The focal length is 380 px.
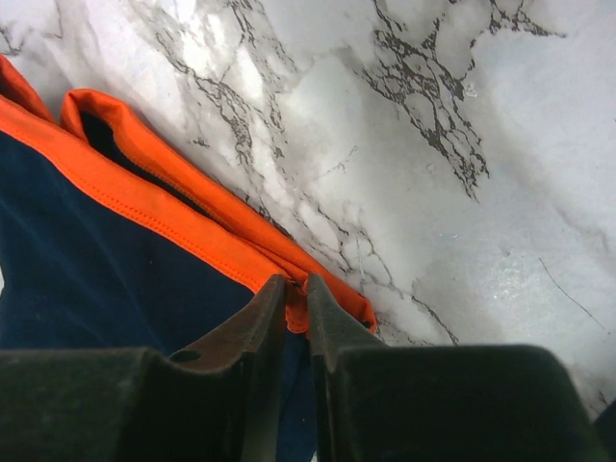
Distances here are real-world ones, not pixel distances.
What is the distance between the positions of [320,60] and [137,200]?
3.64 inches

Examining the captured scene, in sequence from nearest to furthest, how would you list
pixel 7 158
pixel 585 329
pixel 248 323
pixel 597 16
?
pixel 248 323
pixel 597 16
pixel 585 329
pixel 7 158

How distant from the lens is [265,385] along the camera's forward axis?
3.08 inches

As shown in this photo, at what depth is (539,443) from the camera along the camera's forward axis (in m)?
0.03

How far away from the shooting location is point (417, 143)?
141 mm

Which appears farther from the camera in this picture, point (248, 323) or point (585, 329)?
point (585, 329)

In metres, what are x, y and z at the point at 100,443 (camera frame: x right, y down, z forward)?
(-0.016, 0.016, 0.029)

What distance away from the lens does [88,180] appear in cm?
15.2

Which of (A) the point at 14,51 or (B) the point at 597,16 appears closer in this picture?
(B) the point at 597,16

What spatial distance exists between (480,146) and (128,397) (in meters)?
0.14

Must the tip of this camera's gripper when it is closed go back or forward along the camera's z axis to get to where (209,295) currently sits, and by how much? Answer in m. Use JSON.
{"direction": "forward", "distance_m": 0.021}

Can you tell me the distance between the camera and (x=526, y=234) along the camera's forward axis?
0.14 meters

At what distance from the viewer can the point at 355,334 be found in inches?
3.37

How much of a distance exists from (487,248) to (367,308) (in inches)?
2.08

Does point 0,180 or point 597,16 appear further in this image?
point 0,180

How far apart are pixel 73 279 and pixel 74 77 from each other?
9.5cm

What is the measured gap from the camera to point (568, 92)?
0.409 feet

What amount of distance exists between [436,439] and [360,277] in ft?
0.43

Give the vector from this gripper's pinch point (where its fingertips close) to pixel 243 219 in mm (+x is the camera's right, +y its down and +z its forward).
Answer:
(-22, -25, 13)

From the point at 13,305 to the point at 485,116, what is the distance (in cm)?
23.3

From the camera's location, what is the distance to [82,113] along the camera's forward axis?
16.7 centimetres

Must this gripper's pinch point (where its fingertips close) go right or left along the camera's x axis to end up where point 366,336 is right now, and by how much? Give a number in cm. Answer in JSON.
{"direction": "right", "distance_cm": 1.8}

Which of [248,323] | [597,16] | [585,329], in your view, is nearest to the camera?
[248,323]

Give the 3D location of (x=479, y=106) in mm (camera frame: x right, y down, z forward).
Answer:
(60, -45, 133)

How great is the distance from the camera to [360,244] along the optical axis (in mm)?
156

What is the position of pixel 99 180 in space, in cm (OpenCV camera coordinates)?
(-8.6, -2.1, 15.2)

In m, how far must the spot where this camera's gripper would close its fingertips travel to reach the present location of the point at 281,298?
0.03
